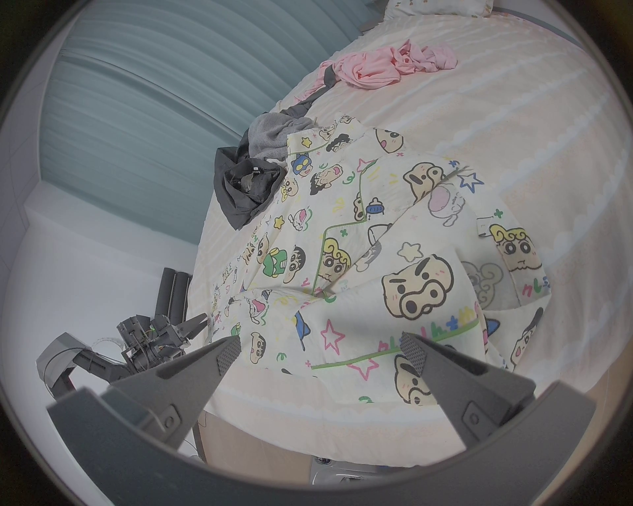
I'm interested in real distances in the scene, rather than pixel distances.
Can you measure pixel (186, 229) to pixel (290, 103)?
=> roughly 2.127 m
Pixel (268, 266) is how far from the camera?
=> roughly 0.274 m
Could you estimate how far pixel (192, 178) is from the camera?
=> roughly 1.416 m
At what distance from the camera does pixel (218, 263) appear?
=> roughly 0.503 m
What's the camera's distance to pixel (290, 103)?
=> roughly 0.617 m
